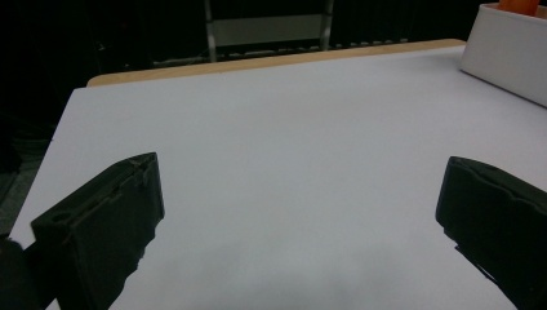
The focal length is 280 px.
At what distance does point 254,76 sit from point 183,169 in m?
0.21

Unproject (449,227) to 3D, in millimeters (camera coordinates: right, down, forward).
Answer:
(56, 23, 88)

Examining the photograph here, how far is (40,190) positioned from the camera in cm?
22.1

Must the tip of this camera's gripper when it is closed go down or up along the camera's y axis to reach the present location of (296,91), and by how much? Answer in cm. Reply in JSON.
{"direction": "up", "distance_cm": 9.2}

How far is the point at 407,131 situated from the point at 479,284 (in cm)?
17.4

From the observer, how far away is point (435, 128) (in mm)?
313

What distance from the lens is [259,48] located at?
2.02 meters

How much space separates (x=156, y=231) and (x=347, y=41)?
8.317 feet

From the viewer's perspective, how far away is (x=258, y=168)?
0.824 feet

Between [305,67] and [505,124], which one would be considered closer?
[505,124]

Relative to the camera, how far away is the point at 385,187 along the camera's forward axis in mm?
237

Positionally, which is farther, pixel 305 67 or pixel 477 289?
pixel 305 67

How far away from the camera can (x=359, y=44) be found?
244.0 cm

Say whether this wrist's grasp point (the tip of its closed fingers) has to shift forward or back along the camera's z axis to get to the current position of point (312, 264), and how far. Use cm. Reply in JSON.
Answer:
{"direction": "forward", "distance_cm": 6.8}

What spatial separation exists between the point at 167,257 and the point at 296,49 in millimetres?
2173

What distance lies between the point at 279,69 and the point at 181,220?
304 mm

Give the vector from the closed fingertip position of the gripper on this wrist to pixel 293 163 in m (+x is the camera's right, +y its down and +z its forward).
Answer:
(0.009, 0.001, 0.146)

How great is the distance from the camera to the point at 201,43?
6.540 ft

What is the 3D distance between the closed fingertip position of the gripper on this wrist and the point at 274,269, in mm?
92

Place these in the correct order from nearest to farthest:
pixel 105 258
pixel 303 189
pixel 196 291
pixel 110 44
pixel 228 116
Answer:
pixel 105 258 < pixel 196 291 < pixel 303 189 < pixel 228 116 < pixel 110 44

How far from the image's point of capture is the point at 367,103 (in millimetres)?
354

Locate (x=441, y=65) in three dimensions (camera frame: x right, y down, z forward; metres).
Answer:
(0.289, -0.153, 0.473)

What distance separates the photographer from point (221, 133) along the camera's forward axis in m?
0.29

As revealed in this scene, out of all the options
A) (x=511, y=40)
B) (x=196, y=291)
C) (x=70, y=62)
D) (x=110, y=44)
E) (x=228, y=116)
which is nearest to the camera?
(x=196, y=291)

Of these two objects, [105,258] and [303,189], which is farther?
[303,189]

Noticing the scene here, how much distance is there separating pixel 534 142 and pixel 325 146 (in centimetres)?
22.9

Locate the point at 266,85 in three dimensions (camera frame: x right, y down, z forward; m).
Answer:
(-0.008, -0.095, 0.385)
